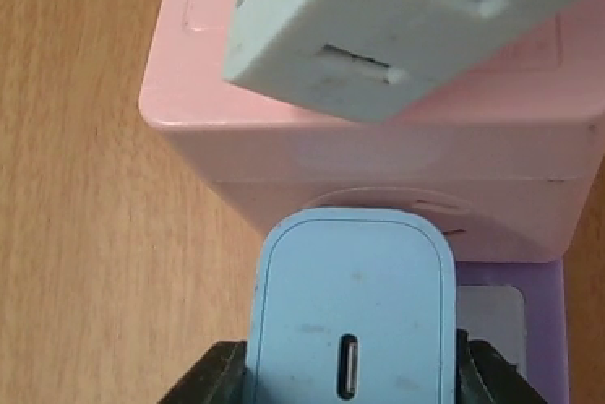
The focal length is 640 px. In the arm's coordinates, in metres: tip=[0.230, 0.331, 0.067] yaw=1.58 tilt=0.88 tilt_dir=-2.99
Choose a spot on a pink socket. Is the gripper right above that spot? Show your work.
Pink socket: pixel (399, 138)
Spot straight below the gripper: (349, 375)
Gap right in the picture ≈ 0.011 m
Gap up in the picture ≈ 0.025 m
Picture right, in the arm's axes = (cos(yaw), sin(yaw)) = (cos(1.58), sin(1.58)) = (-0.009, 1.000)
Picture up, in the arm's axes = (-sin(yaw), cos(yaw)) = (-1.000, -0.009)
Move = gap right × picture right + gap up × picture up = 0.011 × (-0.009, 1.000) + 0.025 × (-1.000, -0.009) = (-0.025, 0.011) m
Target = tip + move = (0.230, 0.331) + (-0.025, 0.011) = (0.205, 0.342) m
Length of the move = √((-0.025)² + 0.011²) = 0.027 m
Lined up (within 0.02 m)? 0.027 ≥ 0.02, so no
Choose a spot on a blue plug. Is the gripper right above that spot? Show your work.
Blue plug: pixel (351, 390)
Spot straight below the gripper: (349, 375)
Gap right in the picture ≈ 0.002 m
Gap up in the picture ≈ -0.003 m
Picture right, in the arm's axes = (cos(yaw), sin(yaw)) = (cos(1.58), sin(1.58)) = (-0.009, 1.000)
Picture up, in the arm's axes = (-sin(yaw), cos(yaw)) = (-1.000, -0.009)
Move = gap right × picture right + gap up × picture up = 0.002 × (-0.009, 1.000) + (-0.003) × (-1.000, -0.009) = (0.003, 0.002) m
Target = tip + move = (0.230, 0.331) + (0.003, 0.002) = (0.233, 0.333) m
Length of the move = √(0.003² + 0.002²) = 0.004 m
Lined up (within 0.02 m)? 0.004 < 0.02, so yes
